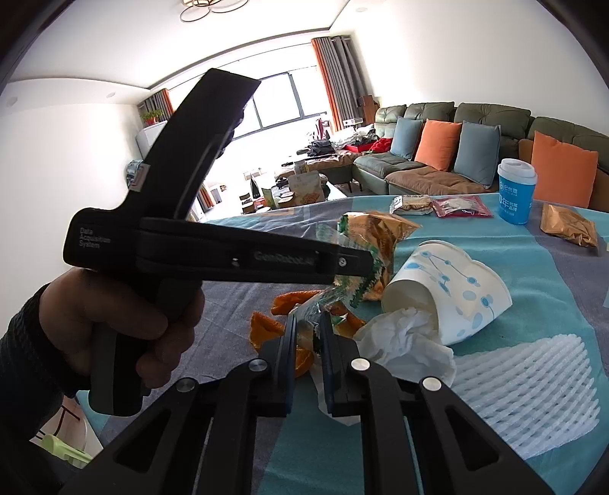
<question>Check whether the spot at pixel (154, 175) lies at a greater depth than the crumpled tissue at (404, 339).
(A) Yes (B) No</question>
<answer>(B) No</answer>
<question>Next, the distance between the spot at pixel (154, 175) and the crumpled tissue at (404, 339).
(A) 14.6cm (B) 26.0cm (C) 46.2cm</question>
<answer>(A) 14.6cm</answer>
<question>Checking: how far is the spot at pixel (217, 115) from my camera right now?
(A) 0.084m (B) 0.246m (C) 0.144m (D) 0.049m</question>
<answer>(A) 0.084m</answer>
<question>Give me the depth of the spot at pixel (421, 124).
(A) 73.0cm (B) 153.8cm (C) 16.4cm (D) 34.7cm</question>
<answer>(B) 153.8cm</answer>
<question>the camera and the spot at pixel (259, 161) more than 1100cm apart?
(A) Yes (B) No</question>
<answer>(B) No</answer>
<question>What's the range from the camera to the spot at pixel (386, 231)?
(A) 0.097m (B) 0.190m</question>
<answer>(B) 0.190m</answer>
